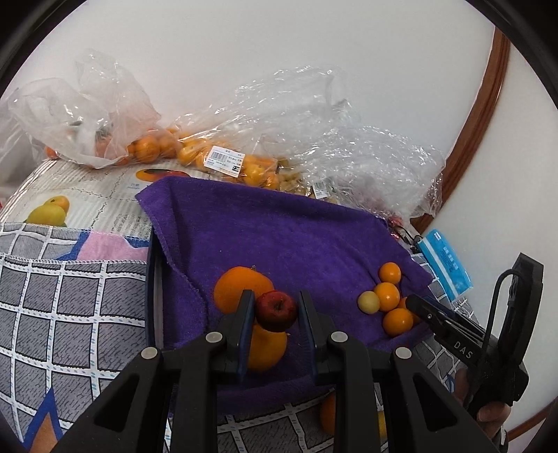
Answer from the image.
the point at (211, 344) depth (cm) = 7
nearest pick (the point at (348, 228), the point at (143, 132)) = point at (143, 132)
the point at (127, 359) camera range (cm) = 10
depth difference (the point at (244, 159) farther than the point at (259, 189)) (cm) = 5
